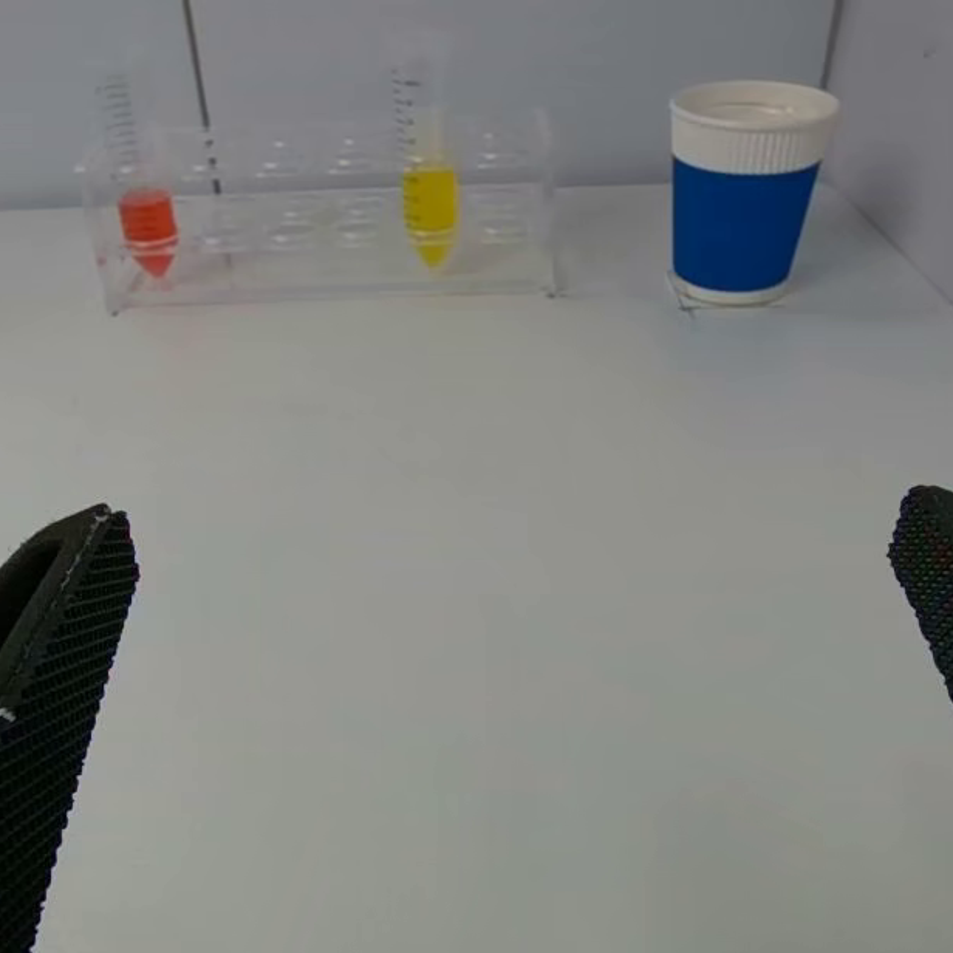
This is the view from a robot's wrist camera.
Imagine showing someone this image flipped left-to-right; which object would they see farther right, the blue-and-white paper cup at (x=748, y=126) or the test tube at (x=418, y=51)?

the test tube

Tap the test tube at (x=418, y=51) on its side farthest from the blue-and-white paper cup at (x=748, y=126). Does it scoot left or right as the camera sees it?

right

